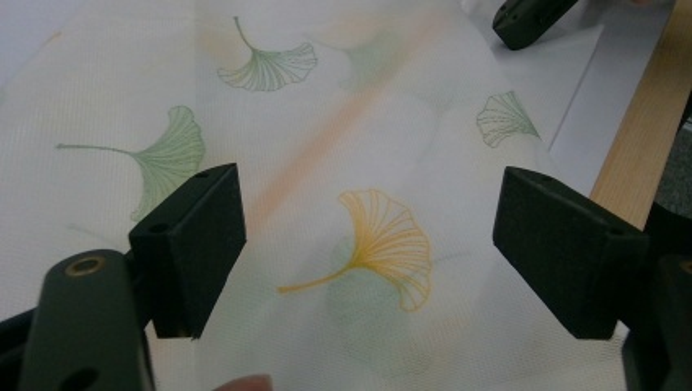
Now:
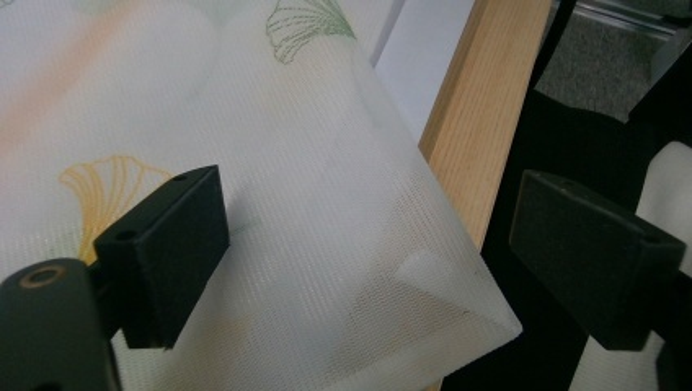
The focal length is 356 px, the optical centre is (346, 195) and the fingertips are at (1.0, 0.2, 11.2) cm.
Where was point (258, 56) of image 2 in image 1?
[470, 139]
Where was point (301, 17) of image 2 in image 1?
[504, 117]
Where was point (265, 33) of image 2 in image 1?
[476, 124]
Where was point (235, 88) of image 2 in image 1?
[454, 159]
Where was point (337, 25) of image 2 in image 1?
[529, 128]
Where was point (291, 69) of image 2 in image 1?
[496, 152]
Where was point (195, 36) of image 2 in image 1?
[424, 119]
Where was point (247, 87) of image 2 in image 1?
[463, 159]
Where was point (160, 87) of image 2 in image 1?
[399, 149]
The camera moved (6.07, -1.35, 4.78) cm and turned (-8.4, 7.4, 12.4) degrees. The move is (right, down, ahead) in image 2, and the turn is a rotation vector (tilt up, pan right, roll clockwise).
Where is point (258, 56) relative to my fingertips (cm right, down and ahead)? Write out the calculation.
Same point in image 1: (470, 139)
Lens distortion: small
Without the rotation = (470, 139) rotated by (8.4, -7.4, -12.4) degrees = (404, 66)
Shift in x = 404 - 258 = 146 px
Pixels from centre = 404 - 346 = 58 px
Depth = (focal length × move right - pixels from centre × move ahead) / shift = (356 × 6.07 - 58 × 4.78) / 146 = (2160.92 - 277.24) / 146 = 1883.68 / 146 = 12.9 cm
Right of the camera = (x - centre x) × depth / focal length = (258 - 346) × 12.9 / 356 = -3.2 cm
Down from the camera = (y - centre y) × depth / focal length = (56 - 195) × 12.9 / 356 = -5.0 cm
From the fingertips = (right, down, depth) - fingertips = (-3.2, -5.0, 12.9) - (1.0, 0.2, 11.2) = (-4.2, -5.2, 1.7) cm
If I closed now, would that point be between the fingertips? no
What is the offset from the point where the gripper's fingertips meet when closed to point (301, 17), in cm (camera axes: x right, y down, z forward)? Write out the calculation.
Same point in image 1: (504, 117)
Lens distortion: small
Without the rotation = (504, 117) rotated by (8.4, -7.4, -12.4) degrees = (433, 37)
Shift in x = 433 - 301 = 132 px
Pixels from centre = 433 - 346 = 87 px
Depth = (focal length × move right - pixels from centre × move ahead) / shift = (356 × 6.07 - 87 × 4.78) / 132 = (2160.92 - 415.86) / 132 = 1745.06 / 132 = 13.2 cm
Right of the camera = (x - centre x) × depth / focal length = (301 - 346) × 13.2 / 356 = -1.7 cm
Down from the camera = (y - centre y) × depth / focal length = (17 - 195) × 13.2 / 356 = -6.6 cm
From the fingertips = (right, down, depth) - fingertips = (-1.7, -6.6, 13.2) - (1.0, 0.2, 11.2) = (-2.7, -6.8, 2.0) cm
If I closed now, would that point be between the fingertips? no
